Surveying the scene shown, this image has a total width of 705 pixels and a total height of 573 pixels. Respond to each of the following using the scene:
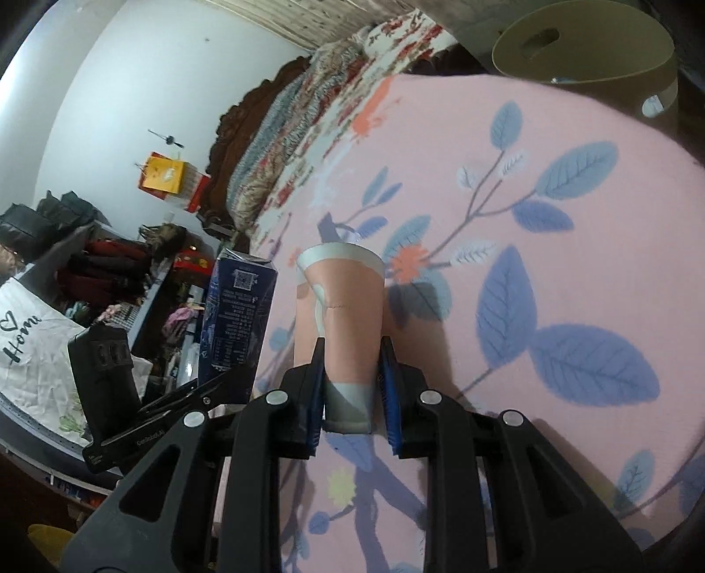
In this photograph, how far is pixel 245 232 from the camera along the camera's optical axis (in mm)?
1485

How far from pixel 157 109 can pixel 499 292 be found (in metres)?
2.783

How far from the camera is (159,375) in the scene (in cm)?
125.4

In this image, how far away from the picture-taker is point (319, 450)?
0.147 m

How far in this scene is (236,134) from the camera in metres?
1.921

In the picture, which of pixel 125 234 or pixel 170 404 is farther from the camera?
pixel 125 234

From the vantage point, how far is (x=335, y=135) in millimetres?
784

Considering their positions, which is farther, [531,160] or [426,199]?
[426,199]

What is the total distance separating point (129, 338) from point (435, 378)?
5.643 ft

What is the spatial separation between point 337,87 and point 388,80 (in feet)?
3.502

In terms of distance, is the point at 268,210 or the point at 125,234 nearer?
the point at 268,210

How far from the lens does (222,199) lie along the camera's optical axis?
6.986 feet

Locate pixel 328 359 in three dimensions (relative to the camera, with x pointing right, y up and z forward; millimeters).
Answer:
(-9, -28, 100)

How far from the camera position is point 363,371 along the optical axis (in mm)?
96

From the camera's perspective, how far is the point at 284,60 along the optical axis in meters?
1.737

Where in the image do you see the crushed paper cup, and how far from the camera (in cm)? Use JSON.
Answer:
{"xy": [342, 318], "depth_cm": 10.2}

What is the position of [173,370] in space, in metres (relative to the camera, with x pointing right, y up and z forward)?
(-1.013, -0.492, 1.253)

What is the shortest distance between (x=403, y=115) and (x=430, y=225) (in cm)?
18.0
